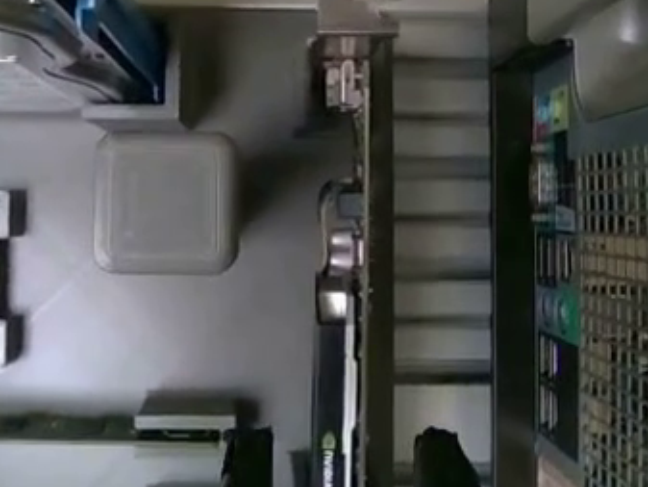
> In this picture, how far from the camera is the gpu at column 343, row 332?
It's about 0.218 metres away.
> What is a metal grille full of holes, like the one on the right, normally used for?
It lets air flow through while shielding what is behind it.
> How far away from the viewer does the spot at pixel column 227, row 89 sit?
I'd say 0.288 metres.
> Depth reading at the point at column 24, row 426?
It's 0.276 metres away.
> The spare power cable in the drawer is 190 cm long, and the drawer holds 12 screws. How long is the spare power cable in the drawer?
190 cm
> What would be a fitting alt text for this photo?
Two dark gripper fingers near a graphics card with a green logo, beside a row of slot covers and a metal grille.
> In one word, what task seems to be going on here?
Assembly
